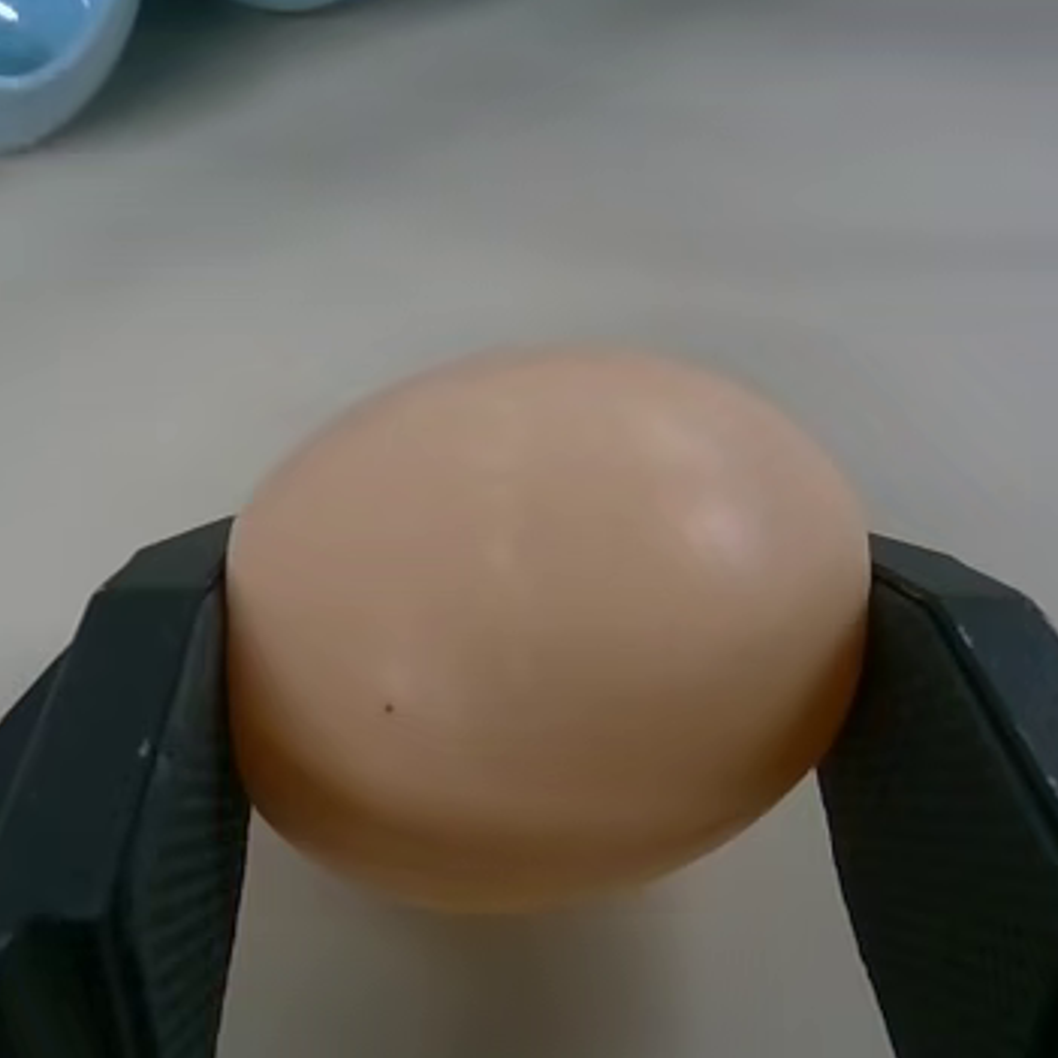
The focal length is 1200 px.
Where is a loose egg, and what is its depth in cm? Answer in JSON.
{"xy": [547, 619], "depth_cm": 7.4}
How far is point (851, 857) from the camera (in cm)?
8.5
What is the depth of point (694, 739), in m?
0.074
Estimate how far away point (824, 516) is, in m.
0.082
